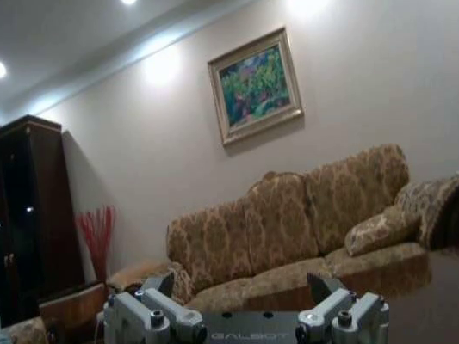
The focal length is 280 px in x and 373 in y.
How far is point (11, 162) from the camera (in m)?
2.864
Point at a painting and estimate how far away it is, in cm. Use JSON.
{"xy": [255, 89], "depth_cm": 271.7}
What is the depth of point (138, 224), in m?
2.985
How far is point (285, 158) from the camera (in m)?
2.649
